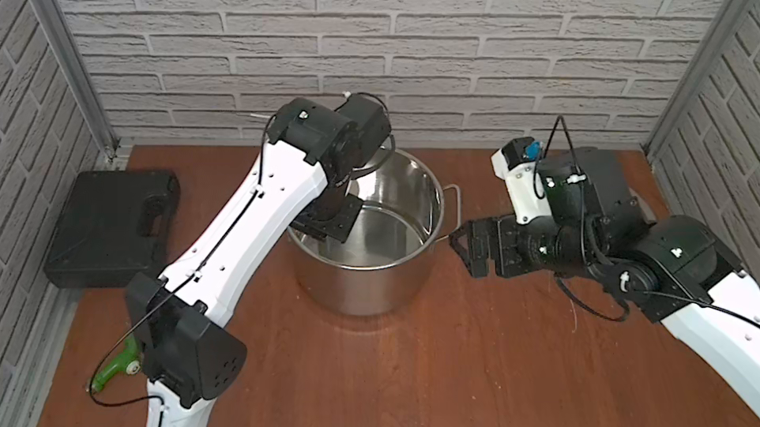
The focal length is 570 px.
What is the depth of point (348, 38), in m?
1.073
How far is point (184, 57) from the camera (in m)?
1.100
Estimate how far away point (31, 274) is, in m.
0.992
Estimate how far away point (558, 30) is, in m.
1.058
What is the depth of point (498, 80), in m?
1.146
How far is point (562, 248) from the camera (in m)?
0.561
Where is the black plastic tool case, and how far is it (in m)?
(113, 232), 1.012 m
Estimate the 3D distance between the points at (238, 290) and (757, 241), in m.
0.891
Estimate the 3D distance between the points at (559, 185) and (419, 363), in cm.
50.0
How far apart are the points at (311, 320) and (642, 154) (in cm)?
81.4
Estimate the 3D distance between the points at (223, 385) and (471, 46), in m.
0.790
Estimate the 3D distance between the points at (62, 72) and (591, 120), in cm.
106.8
